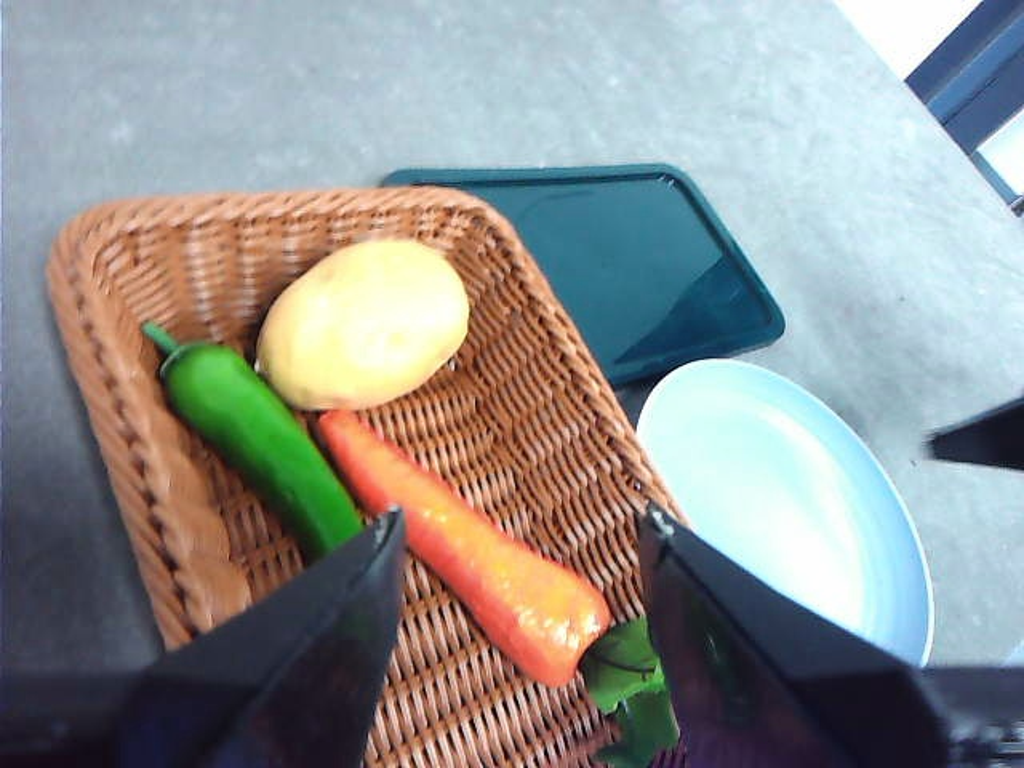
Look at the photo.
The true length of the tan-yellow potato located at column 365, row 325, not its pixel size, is 8.9 centimeters.
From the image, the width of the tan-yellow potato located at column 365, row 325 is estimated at 6.3 centimeters.
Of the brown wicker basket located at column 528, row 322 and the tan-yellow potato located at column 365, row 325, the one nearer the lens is the tan-yellow potato.
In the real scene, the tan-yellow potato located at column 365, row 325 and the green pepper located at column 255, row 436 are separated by 5.7 centimeters, point to point.
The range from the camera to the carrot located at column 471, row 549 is 27.6 centimeters.
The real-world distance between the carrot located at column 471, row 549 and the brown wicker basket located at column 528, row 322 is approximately 11.6 centimeters.
